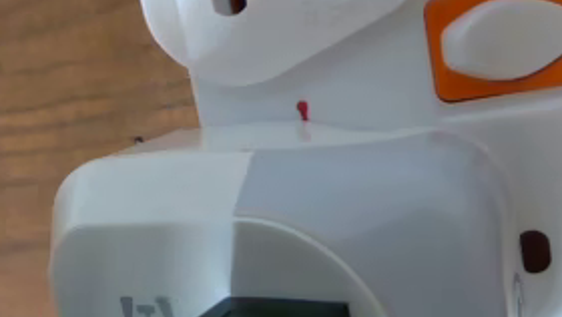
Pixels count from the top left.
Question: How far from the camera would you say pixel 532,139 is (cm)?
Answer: 9.4 cm

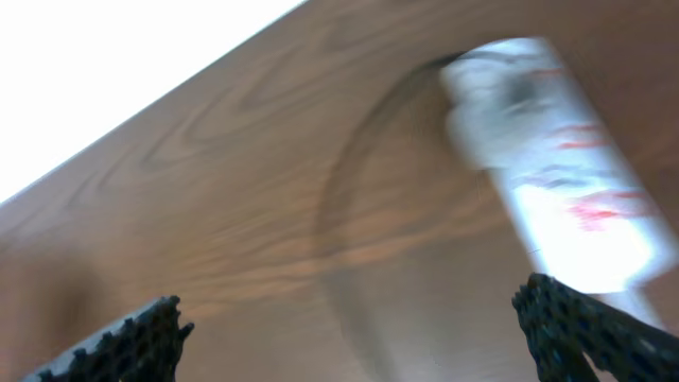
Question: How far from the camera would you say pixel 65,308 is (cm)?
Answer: 52.4 cm

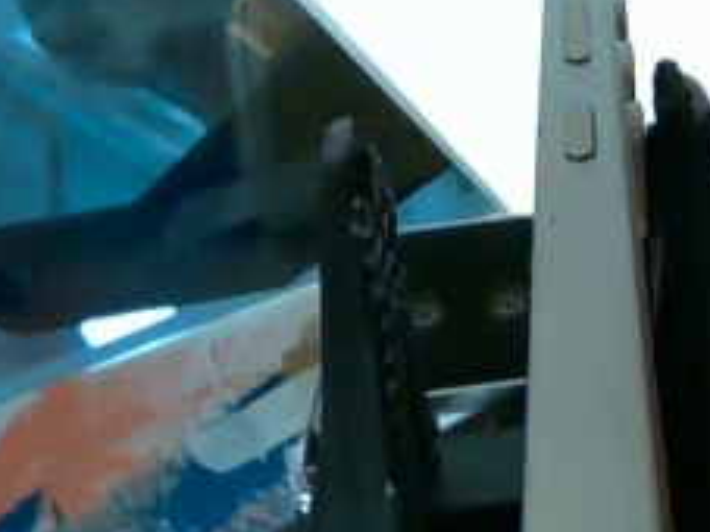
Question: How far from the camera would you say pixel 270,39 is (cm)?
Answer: 66.4 cm

